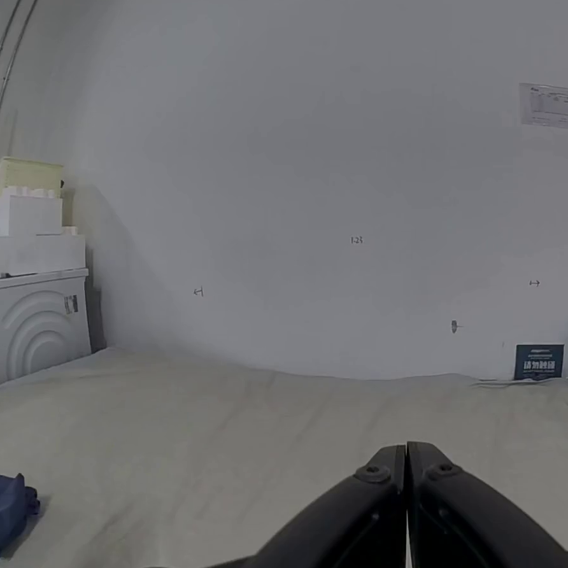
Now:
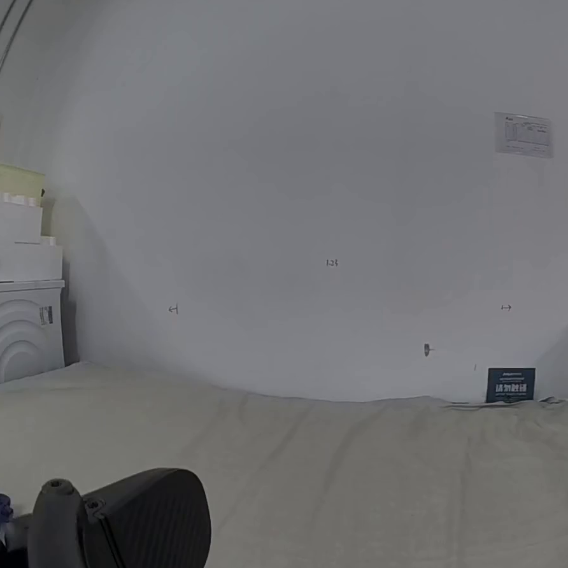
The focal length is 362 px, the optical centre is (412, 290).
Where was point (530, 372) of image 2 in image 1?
[559, 349]
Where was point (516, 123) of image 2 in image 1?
[541, 95]
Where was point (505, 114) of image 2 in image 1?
[530, 85]
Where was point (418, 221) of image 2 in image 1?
[444, 196]
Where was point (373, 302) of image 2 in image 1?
[399, 279]
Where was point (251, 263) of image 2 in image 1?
[275, 244]
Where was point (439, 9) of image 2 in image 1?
out of view
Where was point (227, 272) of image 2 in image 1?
[251, 253]
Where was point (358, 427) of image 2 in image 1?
[385, 406]
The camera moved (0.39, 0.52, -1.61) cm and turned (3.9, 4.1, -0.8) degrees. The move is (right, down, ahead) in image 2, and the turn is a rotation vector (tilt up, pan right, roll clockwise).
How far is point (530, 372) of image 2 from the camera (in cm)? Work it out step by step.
In image 1: (559, 349)
Lens distortion: too large to triangulate
Estimated depth ≈ 123.9 cm
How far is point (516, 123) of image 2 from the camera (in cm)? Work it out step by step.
In image 1: (541, 95)
Lens distortion: too large to triangulate
Estimated depth ≈ 121.2 cm
